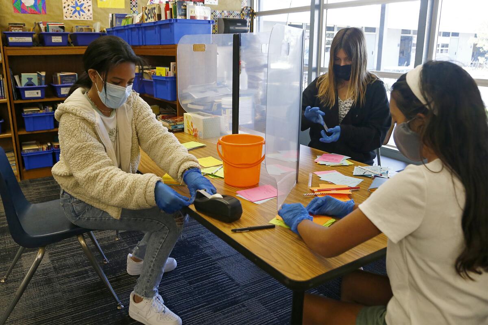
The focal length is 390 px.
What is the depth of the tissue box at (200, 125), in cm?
242.8
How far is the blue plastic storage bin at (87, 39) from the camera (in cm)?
397.7
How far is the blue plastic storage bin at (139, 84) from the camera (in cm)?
369.1
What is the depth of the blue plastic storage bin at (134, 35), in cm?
372.7
